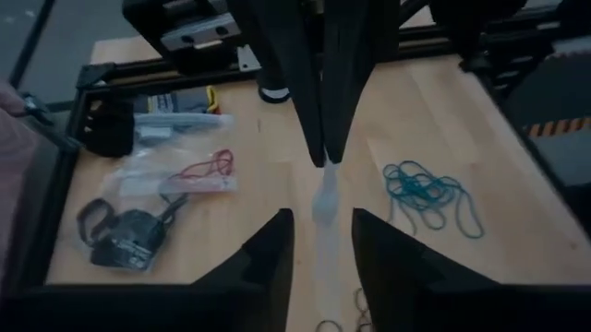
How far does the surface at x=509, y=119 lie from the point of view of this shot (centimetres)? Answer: about 50.8cm
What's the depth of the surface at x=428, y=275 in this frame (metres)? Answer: about 0.061m
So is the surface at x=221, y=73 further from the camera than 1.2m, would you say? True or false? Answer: false
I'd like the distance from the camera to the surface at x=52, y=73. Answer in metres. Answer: about 1.686m
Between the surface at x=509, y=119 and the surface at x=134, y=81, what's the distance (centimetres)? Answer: about 67.1cm
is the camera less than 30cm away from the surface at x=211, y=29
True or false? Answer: true
